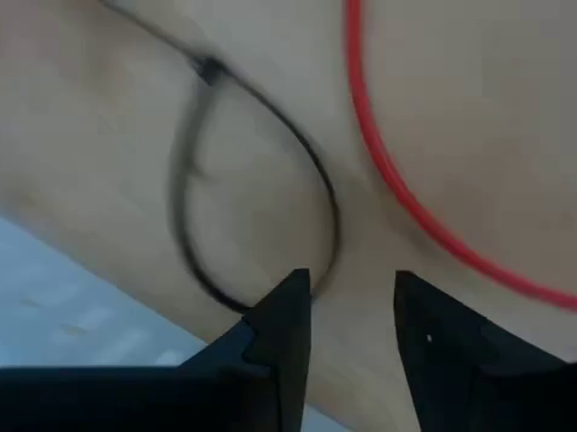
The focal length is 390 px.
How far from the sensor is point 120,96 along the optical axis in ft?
0.438

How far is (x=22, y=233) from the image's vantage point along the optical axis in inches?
6.08

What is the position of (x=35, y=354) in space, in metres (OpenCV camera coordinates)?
(-0.099, 0.055, 0.158)

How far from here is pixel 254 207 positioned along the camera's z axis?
0.131m

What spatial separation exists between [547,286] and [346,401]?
7.7 cm

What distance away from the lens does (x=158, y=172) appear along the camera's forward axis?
0.446ft

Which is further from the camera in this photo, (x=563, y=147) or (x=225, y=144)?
(x=225, y=144)

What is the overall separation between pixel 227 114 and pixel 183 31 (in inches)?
1.13

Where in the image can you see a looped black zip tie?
[195,180]

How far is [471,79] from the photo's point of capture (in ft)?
0.352

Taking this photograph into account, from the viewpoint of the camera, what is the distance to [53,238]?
5.98 inches

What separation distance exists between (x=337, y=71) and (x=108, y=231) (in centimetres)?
9.8

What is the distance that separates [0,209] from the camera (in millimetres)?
155

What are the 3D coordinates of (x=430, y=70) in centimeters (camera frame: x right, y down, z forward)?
(4.1, -4.2, 10.9)

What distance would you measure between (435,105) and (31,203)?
0.147 m

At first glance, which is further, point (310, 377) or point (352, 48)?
point (310, 377)

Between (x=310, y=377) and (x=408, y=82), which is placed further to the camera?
(x=310, y=377)

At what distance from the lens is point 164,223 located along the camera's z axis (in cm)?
14.0
